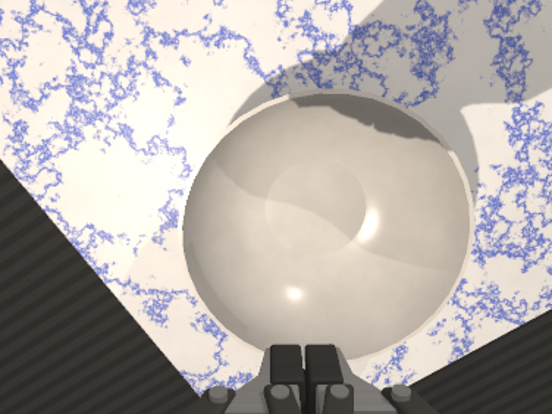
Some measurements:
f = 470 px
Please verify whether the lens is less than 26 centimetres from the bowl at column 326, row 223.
no
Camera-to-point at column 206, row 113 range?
34.4 centimetres
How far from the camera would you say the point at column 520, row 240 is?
38.2 centimetres
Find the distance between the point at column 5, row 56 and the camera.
32.8 centimetres
